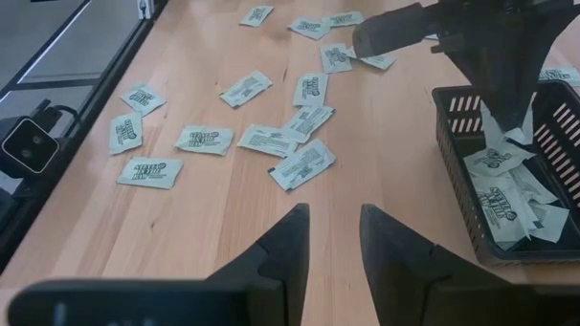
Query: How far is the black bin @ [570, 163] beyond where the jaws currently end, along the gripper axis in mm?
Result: 142 mm or so.
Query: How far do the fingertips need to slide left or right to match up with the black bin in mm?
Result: It comes to 207 mm to the right.
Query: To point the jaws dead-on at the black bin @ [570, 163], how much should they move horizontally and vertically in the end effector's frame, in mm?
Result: You'd move 207 mm to the right and 25 mm down.
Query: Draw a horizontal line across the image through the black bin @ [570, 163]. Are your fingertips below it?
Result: Yes.
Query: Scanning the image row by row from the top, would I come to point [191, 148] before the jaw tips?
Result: Yes.
